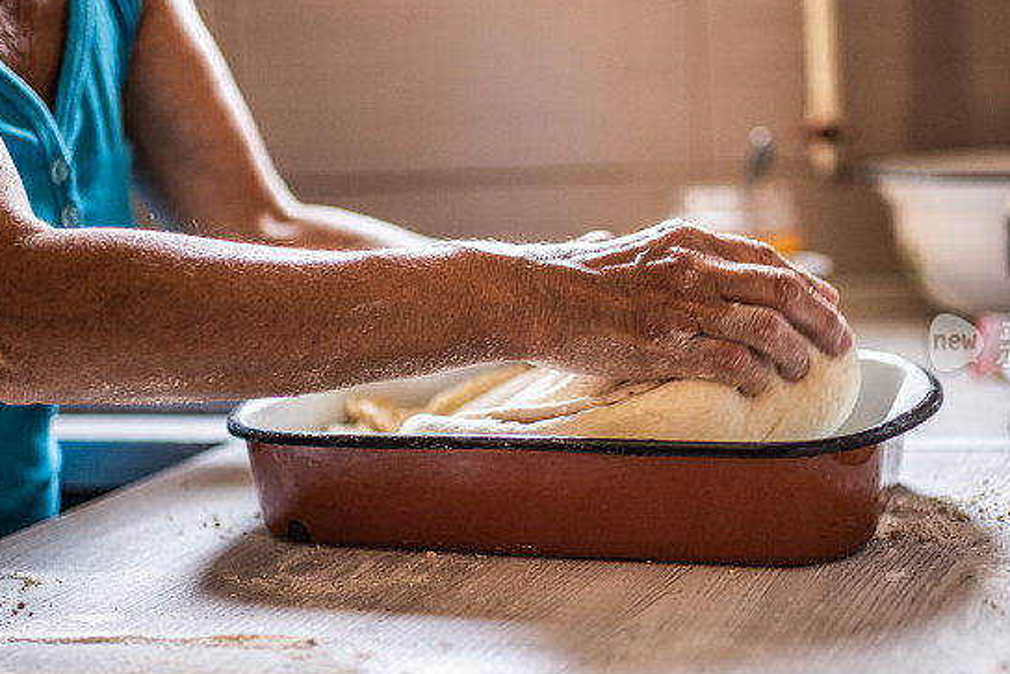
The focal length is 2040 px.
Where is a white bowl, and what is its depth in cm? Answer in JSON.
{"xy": [1001, 210], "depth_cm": 155.2}
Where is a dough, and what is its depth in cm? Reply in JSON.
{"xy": [645, 405], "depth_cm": 107.3}
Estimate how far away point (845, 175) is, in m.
1.947
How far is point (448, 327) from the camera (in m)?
1.053
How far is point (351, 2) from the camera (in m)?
2.100
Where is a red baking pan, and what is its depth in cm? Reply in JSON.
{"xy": [580, 483], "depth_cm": 107.7}
